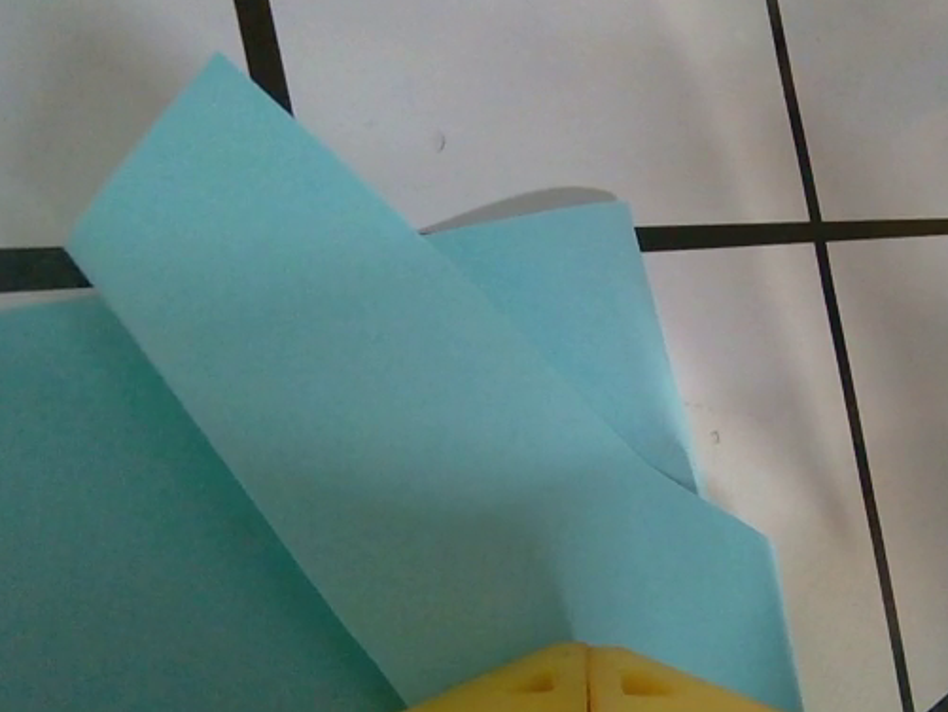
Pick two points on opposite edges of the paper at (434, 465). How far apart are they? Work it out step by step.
Physical size ≈ 3.7 cm
Edges: (322, 592), (535, 353)
Size in pixels = sqrt((535 - 322)^2 + (592 - 353)^2) = 320 px
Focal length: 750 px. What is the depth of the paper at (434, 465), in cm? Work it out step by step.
Depth = focal length * physical size / size in pixels = 750 * 3.7 / 320 = 8.7 cm
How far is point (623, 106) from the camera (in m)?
0.115
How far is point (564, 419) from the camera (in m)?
0.096
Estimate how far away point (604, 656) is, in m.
0.087
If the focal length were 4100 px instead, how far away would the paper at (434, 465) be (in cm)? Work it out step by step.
Depth = focal length * physical size / size in pixels = 4100 * 3.7 / 320 = 47.4 cm
